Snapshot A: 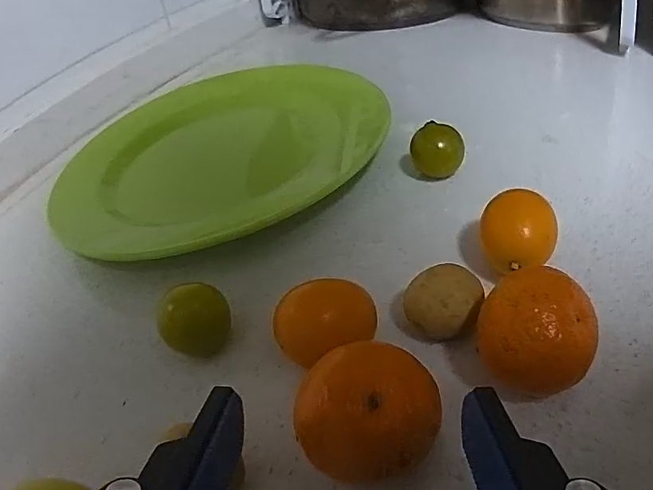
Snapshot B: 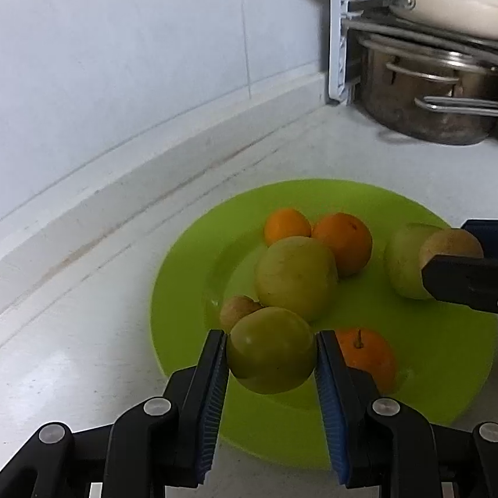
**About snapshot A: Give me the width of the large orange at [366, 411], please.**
approx. 0.041 meters

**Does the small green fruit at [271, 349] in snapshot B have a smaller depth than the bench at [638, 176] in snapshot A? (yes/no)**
yes

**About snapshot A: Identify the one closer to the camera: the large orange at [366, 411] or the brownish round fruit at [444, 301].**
the large orange

